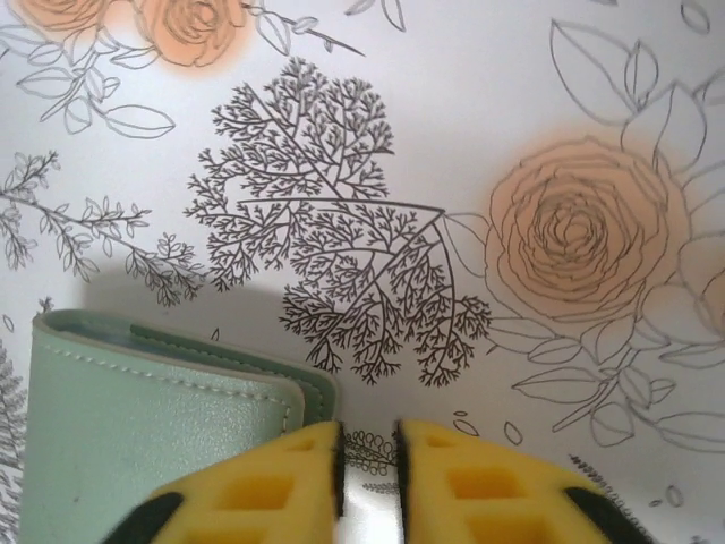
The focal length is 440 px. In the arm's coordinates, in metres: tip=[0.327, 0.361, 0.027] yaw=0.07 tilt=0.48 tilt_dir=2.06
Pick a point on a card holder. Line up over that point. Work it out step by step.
Card holder: pixel (137, 405)
Going straight down, the gripper lands at: (381, 421)
Offset right in the picture ≈ -0.046 m
Offset up in the picture ≈ 0.009 m
Picture right, in the arm's axes = (cos(yaw), sin(yaw)) = (cos(0.07), sin(0.07)) = (0.998, 0.070)
Picture up, in the arm's axes = (-sin(yaw), cos(yaw)) = (-0.070, 0.998)
Move = offset right × picture right + offset up × picture up = -0.046 × (0.998, 0.070) + 0.009 × (-0.070, 0.998) = (-0.047, 0.006) m
Target = tip + move = (0.327, 0.361) + (-0.047, 0.006) = (0.280, 0.367) m
Length of the move = √((-0.047)² + 0.006²) = 0.047 m
Already lined up (within 0.02 m)? 0.047 ≥ 0.02, so no
